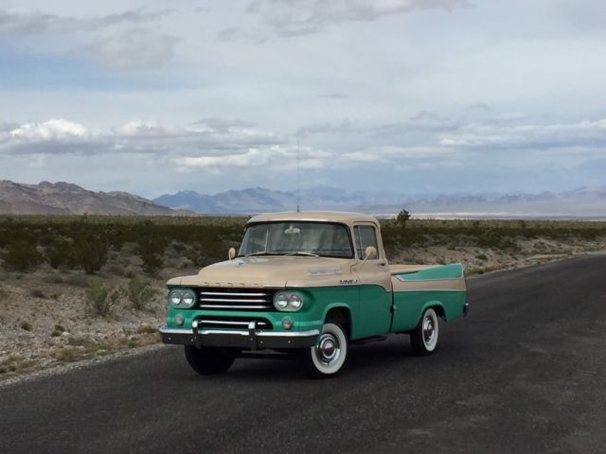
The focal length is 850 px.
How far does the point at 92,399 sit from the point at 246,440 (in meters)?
2.66

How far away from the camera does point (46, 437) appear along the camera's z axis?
739 centimetres

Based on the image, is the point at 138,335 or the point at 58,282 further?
the point at 58,282

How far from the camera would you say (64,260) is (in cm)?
2645

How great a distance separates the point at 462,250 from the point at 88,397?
3966 centimetres

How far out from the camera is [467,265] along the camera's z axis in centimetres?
4019

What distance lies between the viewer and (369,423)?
7746mm

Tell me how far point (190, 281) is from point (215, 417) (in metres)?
2.25

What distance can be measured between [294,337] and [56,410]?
101 inches

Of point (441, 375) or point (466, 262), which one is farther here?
point (466, 262)

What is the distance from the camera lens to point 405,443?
7043mm

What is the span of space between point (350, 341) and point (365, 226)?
167 centimetres

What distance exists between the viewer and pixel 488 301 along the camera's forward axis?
2027cm

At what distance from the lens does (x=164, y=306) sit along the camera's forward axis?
69.1 ft

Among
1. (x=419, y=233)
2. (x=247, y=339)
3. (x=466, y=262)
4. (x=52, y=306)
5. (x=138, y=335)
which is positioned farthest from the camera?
(x=419, y=233)

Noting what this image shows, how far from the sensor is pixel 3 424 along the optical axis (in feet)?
26.4

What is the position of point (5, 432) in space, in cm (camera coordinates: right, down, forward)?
(-270, 186, 767)

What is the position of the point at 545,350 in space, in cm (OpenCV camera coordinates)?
(358, 182, 1248)

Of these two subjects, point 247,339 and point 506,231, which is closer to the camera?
point 247,339

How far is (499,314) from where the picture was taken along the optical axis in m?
17.4

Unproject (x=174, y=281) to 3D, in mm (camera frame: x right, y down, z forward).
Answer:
(-1508, 640, 9953)

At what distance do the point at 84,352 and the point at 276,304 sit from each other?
5.31 metres

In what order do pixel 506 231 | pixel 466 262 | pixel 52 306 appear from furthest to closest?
1. pixel 506 231
2. pixel 466 262
3. pixel 52 306
